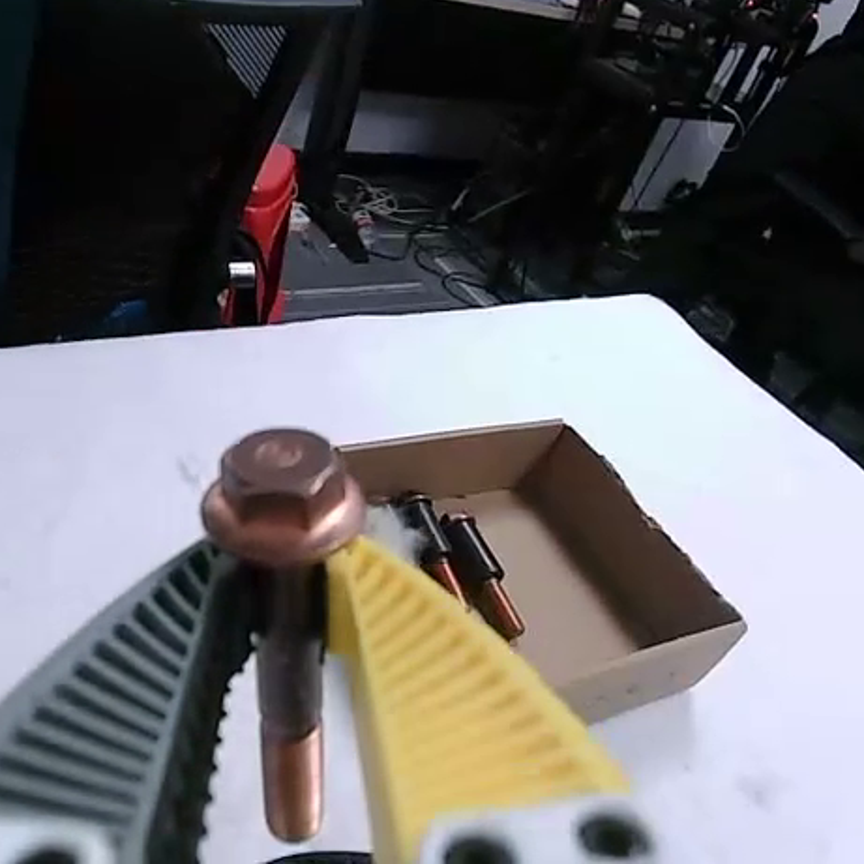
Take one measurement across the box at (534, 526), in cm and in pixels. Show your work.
Actual size ≈ 16.3 cm
Edge pixels: (447, 435), (686, 686)
Apparent size = √((686 − 447)² + (686 − 435)²) = 347 px
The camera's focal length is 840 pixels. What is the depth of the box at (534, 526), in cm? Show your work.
Distance = focal length × actual size ÷ apparent size = 840 × 16.3 ÷ 347 = 39.5 cm
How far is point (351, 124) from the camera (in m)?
2.29
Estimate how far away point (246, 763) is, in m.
0.33
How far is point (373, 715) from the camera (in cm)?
9.3
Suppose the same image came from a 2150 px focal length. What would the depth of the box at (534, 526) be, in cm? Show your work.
Distance = focal length × actual size ÷ apparent size = 2150 × 16.3 ÷ 347 = 101.0 cm
